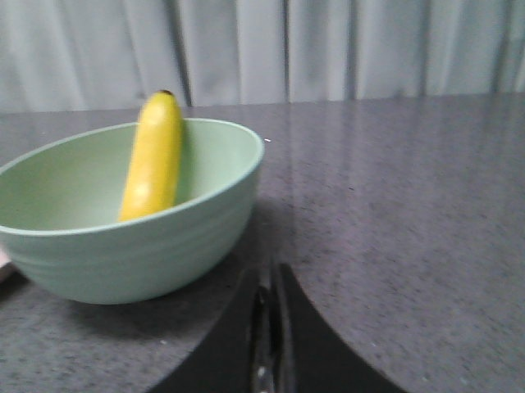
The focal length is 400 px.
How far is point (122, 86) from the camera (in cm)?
80.1
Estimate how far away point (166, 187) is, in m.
0.345
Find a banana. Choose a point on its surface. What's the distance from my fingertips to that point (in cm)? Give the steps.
Where the fingertips would meet: pixel (270, 297), depth ~ 11.7 cm
Banana: pixel (150, 190), depth ~ 33.4 cm
Forward = object depth - fingertip depth = 33.4 - 11.7 = 21.7 cm
Right of the fingertips ~ -9.3 cm
Down from the fingertips ~ -2.9 cm
Total distance = sqrt(forward**2 + right**2 + down**2) = sqrt(21.7**2 + (-9.3)**2 + (-2.9)**2) = 23.8 cm
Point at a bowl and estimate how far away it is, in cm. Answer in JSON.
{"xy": [62, 237], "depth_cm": 21.9}
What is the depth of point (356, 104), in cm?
71.5
